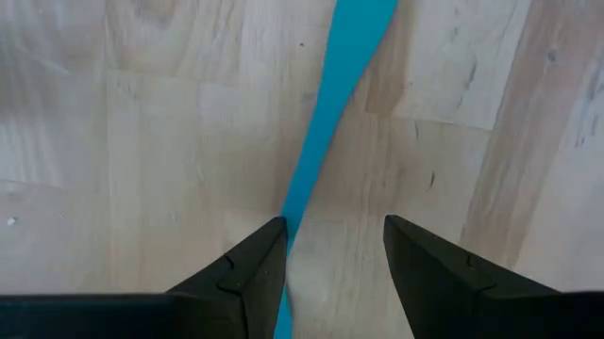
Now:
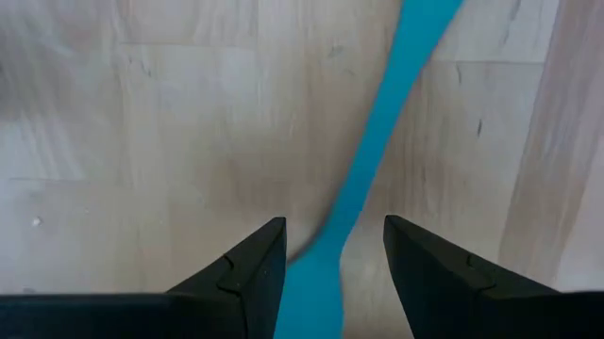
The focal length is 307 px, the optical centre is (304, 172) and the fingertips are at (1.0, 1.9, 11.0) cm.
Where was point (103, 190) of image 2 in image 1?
[79, 197]
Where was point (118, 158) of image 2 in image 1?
[96, 169]
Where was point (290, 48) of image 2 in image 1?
[265, 90]
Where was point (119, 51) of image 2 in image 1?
[109, 74]
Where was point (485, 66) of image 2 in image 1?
[440, 126]
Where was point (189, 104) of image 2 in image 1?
[168, 127]
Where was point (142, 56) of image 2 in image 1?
[129, 81]
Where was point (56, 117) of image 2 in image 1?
[41, 125]
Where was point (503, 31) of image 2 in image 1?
[457, 98]
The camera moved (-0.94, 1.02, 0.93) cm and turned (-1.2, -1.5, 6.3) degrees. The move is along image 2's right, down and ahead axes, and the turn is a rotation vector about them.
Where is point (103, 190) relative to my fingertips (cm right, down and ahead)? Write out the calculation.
Match in image 1: (79, 197)
Lens distortion: small
Without the rotation = (79, 197) rotated by (1.2, 1.5, -6.3) degrees = (95, 214)
Disparity in y = 214 − 190 = 24 px
Pixels from centre = 214 − 172 = 42 px
Depth = (focal length × move down − pixels from centre × move ahead) ÷ disparity = (307 × 1.02 − 42 × 0.93) ÷ 24 = (313.14 − 39.06) ÷ 24 = 274.08 ÷ 24 = 11.4 cm
Right of the camera = (x − centre x) × depth ÷ focal length = (103 − 304) × 11.4 ÷ 307 = -7.5 cm
Down from the camera = (y − centre y) × depth ÷ focal length = (190 − 172) × 11.4 ÷ 307 = 0.7 cm
Offset = (right, down, depth) − fingertips = (-7.5, 0.7, 11.4) − (1.0, 1.9, 11.0) = (-8.5, -1.2, 0.4) cm
Is that point where the fingertips would close? no
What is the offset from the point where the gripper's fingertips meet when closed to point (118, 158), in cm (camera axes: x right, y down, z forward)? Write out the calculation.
Match in image 1: (96, 169)
Lens distortion: small
Without the rotation = (96, 169) rotated by (1.2, 1.5, -6.3) degrees = (108, 185)
Disparity in y = 185 − 158 = 27 px
Pixels from centre = 185 − 172 = 13 px
Depth = (focal length × move down − pixels from centre × move ahead) ÷ disparity = (307 × 1.02 − 13 × 0.93) ÷ 27 = (313.14 − 12.09) ÷ 27 = 301.05 ÷ 27 = 11.2 cm
Right of the camera = (x − centre x) × depth ÷ focal length = (118 − 304) × 11.2 ÷ 307 = -6.8 cm
Down from the camera = (y − centre y) × depth ÷ focal length = (158 − 172) × 11.2 ÷ 307 = -0.5 cm
Offset = (right, down, depth) − fingertips = (-6.8, -0.5, 11.2) − (1.0, 1.9, 11.0) = (-7.8, -2.4, 0.2) cm
Is that point where the fingertips would close? no
